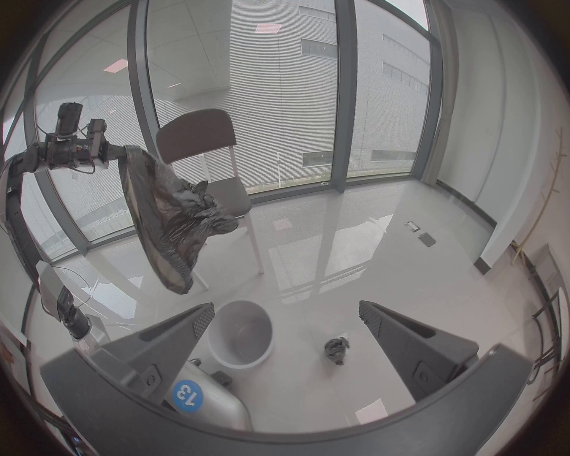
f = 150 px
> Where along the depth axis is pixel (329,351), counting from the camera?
The depth is 429 millimeters.
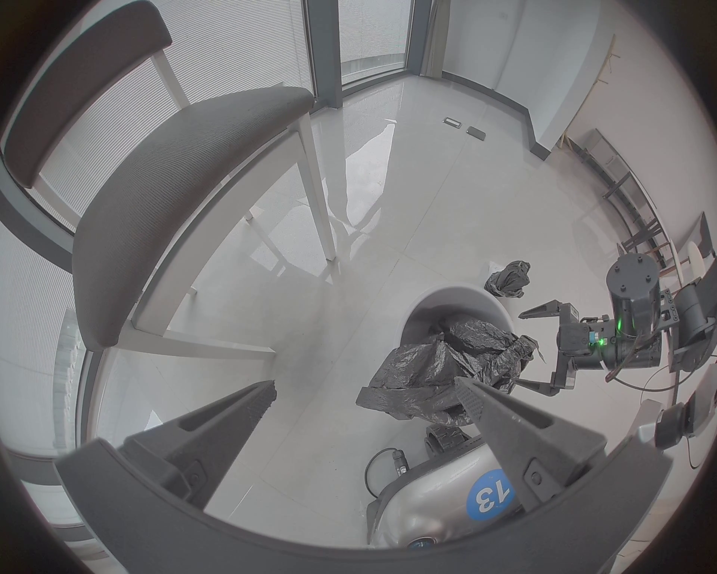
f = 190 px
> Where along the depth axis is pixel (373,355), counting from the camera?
The depth is 490 millimeters.
